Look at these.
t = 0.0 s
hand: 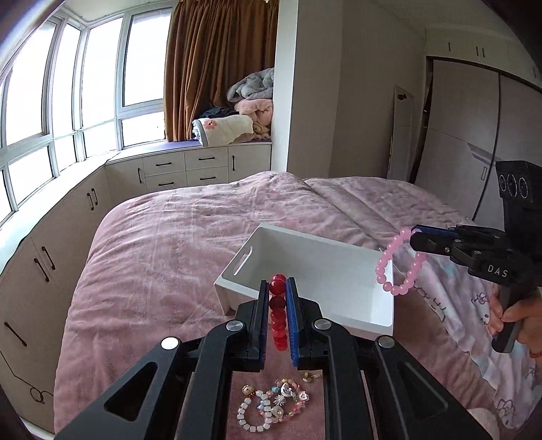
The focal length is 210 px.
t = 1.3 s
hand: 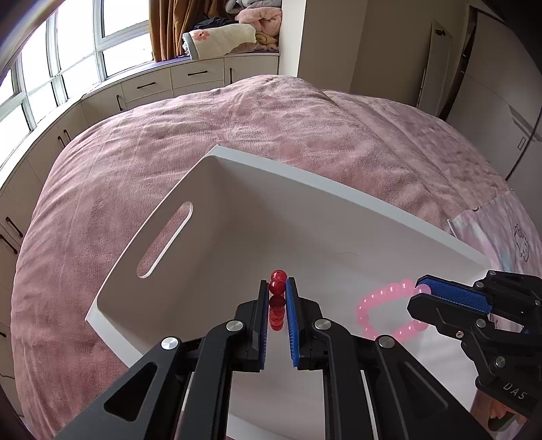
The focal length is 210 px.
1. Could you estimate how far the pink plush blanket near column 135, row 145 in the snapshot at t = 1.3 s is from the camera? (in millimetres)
About 321 mm.
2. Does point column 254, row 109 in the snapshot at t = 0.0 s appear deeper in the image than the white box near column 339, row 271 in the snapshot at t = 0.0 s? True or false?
True
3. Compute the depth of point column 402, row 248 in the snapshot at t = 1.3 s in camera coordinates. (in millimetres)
It's roughly 152 mm from the lens.
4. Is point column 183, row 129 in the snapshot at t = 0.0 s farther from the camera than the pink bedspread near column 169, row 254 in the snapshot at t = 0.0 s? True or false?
True
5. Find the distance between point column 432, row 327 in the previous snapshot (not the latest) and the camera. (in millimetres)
It's about 303 mm away.
